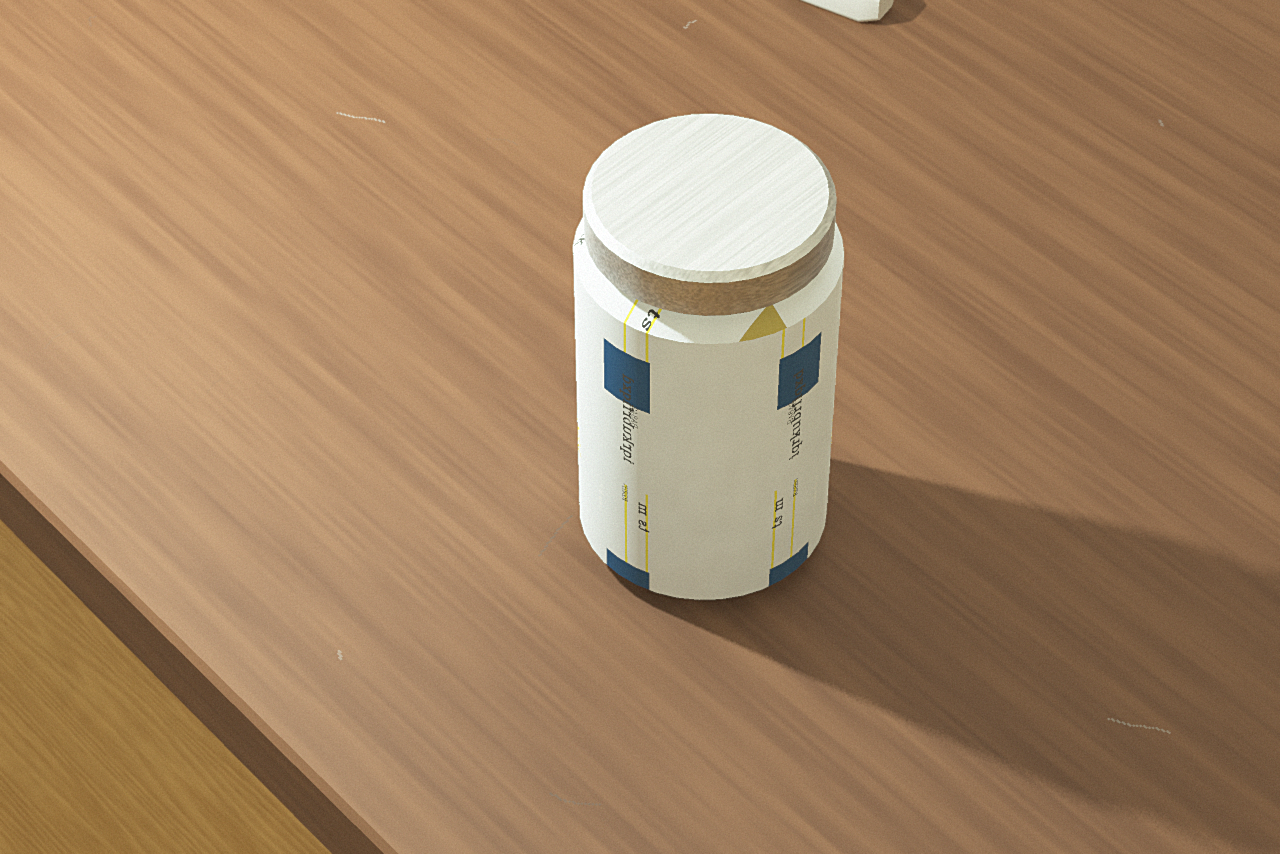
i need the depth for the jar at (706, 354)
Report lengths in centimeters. 70.8 cm
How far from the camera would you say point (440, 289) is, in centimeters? 86.9 cm
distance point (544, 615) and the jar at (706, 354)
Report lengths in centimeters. 10.8 cm
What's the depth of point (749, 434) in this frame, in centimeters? 73.1 cm
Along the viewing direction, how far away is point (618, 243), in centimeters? 70.2 cm
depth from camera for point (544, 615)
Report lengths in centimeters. 77.9 cm
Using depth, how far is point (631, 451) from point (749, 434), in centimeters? 3.2 cm
